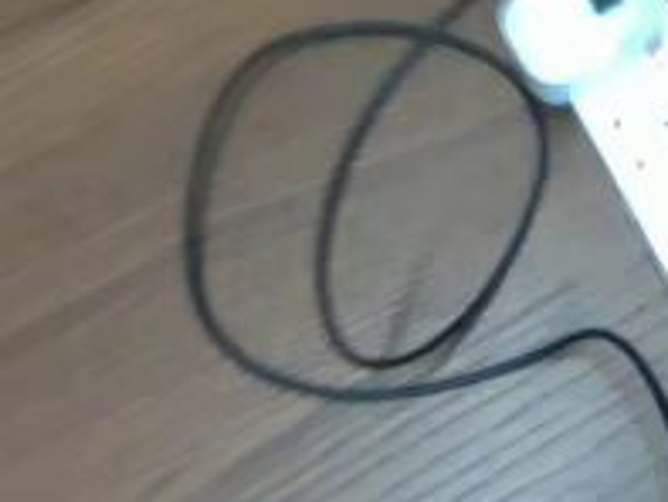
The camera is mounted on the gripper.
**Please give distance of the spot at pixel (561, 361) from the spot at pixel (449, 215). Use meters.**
~0.086 meters

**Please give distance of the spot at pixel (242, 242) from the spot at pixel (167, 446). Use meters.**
~0.098 meters

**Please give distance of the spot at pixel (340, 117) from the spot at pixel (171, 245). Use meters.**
~0.103 meters

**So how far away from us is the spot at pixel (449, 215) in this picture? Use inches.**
~20.4 inches

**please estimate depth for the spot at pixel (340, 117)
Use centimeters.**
~54.8 centimeters

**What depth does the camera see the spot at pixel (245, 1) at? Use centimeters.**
~58.1 centimeters

